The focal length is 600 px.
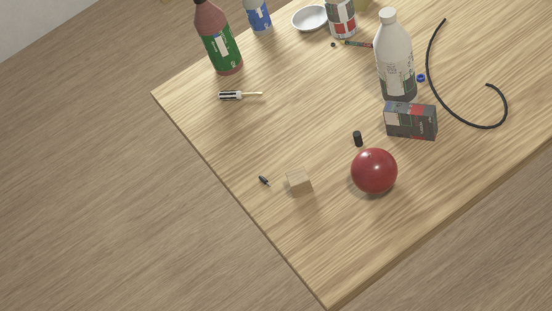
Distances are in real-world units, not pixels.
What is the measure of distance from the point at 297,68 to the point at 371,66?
0.165 meters

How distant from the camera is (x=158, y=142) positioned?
2.673 meters

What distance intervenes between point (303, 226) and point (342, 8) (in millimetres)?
498

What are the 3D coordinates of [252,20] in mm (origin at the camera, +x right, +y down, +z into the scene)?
(-54, -314, 1398)

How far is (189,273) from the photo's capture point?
7.180 ft

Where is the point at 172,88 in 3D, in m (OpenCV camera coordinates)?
(-0.240, -0.156, 1.394)

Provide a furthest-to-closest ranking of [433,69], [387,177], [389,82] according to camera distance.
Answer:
[433,69]
[389,82]
[387,177]

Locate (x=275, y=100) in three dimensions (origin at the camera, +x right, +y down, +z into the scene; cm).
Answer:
(-0.1, -11.8, 127.8)

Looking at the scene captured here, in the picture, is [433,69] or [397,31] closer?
[397,31]

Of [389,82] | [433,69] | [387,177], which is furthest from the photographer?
[433,69]

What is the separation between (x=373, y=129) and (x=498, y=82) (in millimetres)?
253

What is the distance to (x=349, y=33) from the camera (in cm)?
132.7

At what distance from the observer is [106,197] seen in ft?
8.336

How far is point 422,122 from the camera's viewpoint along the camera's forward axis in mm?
1069

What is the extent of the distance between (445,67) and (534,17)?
217 millimetres

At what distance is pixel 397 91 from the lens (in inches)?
44.33

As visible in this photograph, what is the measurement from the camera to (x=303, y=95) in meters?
1.265

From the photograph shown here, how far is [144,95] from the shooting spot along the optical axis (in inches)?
114.32

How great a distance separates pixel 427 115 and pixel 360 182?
171 millimetres

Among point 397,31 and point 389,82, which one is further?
point 389,82

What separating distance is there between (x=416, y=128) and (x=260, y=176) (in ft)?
0.995

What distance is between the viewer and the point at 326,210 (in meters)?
1.066

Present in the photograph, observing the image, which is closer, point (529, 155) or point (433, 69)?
point (529, 155)
